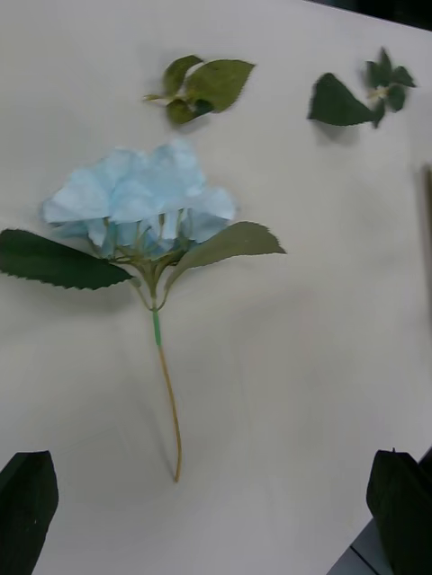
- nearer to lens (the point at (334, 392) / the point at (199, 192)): the point at (199, 192)
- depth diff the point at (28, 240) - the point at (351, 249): -25.2 centimetres
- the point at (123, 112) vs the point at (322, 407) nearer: the point at (123, 112)
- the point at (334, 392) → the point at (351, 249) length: 19.9 centimetres
